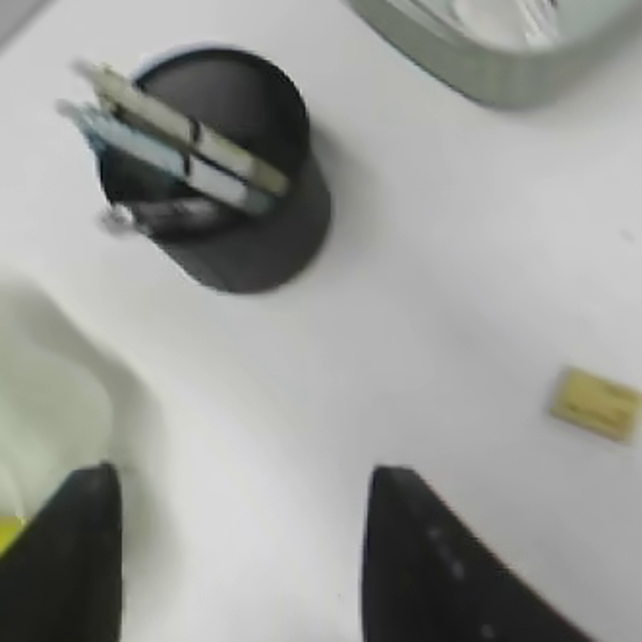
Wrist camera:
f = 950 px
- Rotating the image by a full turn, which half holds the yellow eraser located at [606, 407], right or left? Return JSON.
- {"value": "right"}
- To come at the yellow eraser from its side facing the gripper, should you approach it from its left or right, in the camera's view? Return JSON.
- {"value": "left"}
